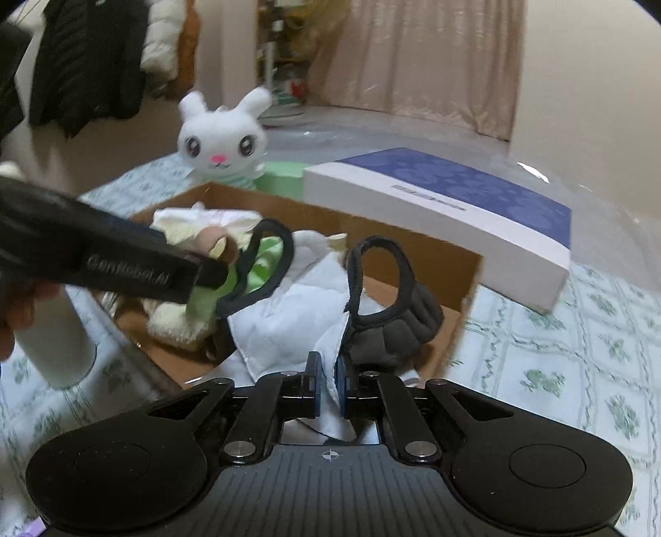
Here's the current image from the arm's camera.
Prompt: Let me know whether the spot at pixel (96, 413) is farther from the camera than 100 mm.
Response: yes

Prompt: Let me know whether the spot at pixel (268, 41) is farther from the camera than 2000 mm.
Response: no

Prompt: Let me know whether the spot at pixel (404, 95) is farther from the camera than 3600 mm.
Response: no

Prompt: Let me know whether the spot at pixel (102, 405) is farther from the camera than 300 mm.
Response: no

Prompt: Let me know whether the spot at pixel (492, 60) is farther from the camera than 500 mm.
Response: yes

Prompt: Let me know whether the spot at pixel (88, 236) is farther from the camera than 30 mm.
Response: yes

